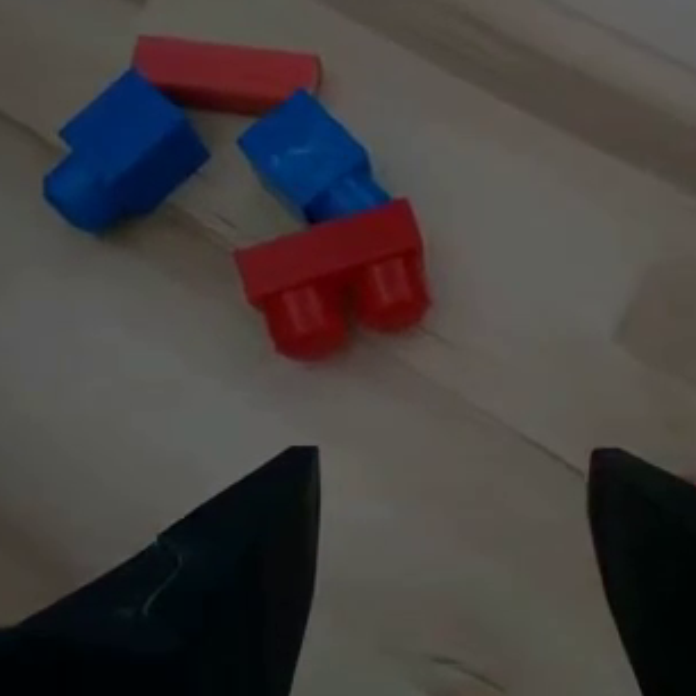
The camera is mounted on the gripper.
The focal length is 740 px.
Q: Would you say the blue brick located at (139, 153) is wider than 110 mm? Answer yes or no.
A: No
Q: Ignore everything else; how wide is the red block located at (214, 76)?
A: The red block located at (214, 76): about 26 mm.
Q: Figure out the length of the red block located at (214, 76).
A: 75 mm, roughly.
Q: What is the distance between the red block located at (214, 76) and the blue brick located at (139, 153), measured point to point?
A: I'd say 50 mm.
